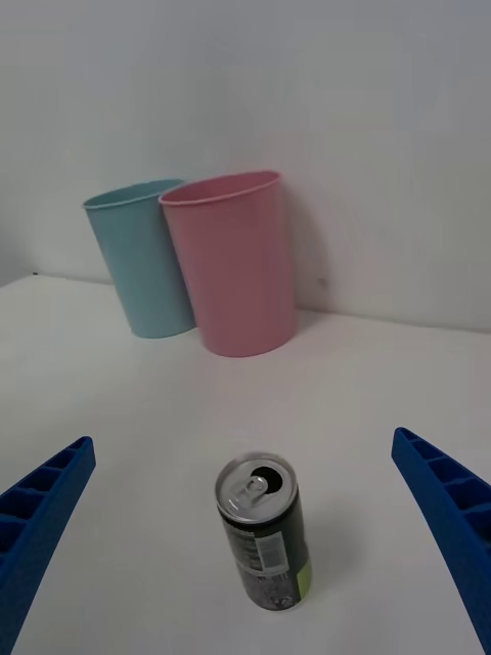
- Can you see whether the surface at x=231, y=456 or the aluminum can at pixel x=262, y=529 is farther from the camera?
- the surface at x=231, y=456
- Work out how far the surface at x=253, y=569 is from the camera's viewpoint.
- approximately 253 mm
- Please tell me the depth of the surface at x=463, y=215 as seen from the camera.
- approximately 471 mm
- is the surface at x=216, y=546 nearer to camera compared to the surface at x=241, y=232
Yes or no?
- yes
- i need the depth for the surface at x=114, y=8
- approximately 581 mm
- Depth to the surface at x=339, y=529, please.
- approximately 321 mm
